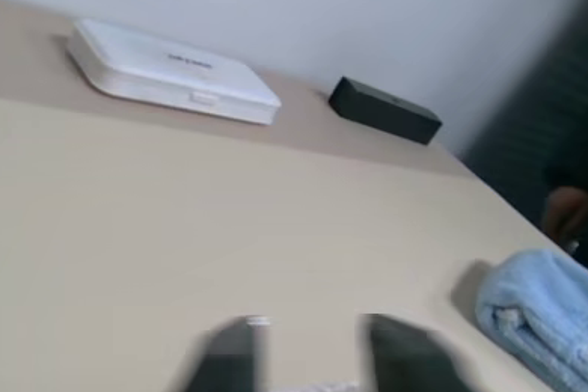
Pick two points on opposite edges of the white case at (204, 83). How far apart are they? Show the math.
Physical size ≈ 19.5 cm
Endpoints: (68, 48), (280, 103)
Size in the image = √((280 − 68)² + (103 − 48)²) = 219 px
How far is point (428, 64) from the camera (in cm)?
87.8
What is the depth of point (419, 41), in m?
0.837
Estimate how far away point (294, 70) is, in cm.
75.6
